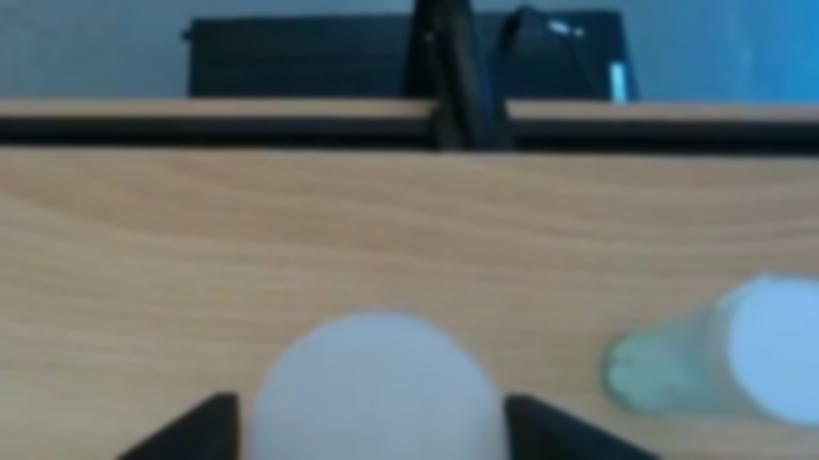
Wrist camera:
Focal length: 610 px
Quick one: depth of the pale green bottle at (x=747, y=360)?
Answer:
approximately 107mm
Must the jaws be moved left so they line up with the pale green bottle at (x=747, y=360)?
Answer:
no
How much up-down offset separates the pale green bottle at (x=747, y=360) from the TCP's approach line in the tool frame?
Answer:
up 10mm
